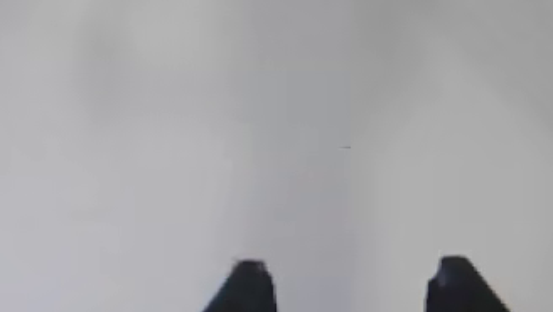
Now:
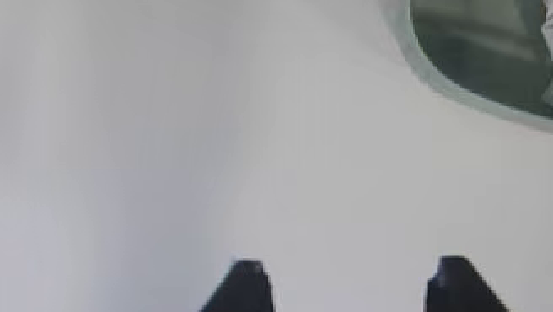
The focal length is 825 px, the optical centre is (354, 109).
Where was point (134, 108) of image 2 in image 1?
[278, 181]
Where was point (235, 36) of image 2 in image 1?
[401, 107]
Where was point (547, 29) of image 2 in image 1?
out of view
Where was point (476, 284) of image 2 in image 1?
on the gripper
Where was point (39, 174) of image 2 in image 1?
[169, 244]
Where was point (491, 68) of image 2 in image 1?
out of view
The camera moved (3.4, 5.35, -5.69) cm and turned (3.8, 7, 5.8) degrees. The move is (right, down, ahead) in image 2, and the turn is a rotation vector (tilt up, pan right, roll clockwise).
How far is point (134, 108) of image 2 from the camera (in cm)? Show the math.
In image 1: (278, 181)
Lens distortion: small
Without the rotation = (278, 181) rotated by (-3.8, -7, -5.8) degrees = (184, 251)
Shift in y = 251 - 108 = 143 px
Pixels from centre = 251 - 109 = 142 px
Depth = (focal length * move down - pixels from centre * move ahead) / shift = (825 * 5.35 - 142 * (-5.69)) / 143 = (4413.75 - (-807.98)) / 143 = 5221.73 / 143 = 36.5 cm
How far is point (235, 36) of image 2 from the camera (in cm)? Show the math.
In image 1: (401, 107)
Lens distortion: small
Without the rotation = (401, 107) rotated by (-3.8, -7, -5.8) degrees = (303, 162)
Shift in y = 162 - 36 = 126 px
Pixels from centre = 162 - 109 = 53 px
Depth = (focal length * move down - pixels from centre * move ahead) / shift = (825 * 5.35 - 53 * (-5.69)) / 126 = (4413.75 - (-301.57)) / 126 = 4715.32 / 126 = 37.4 cm
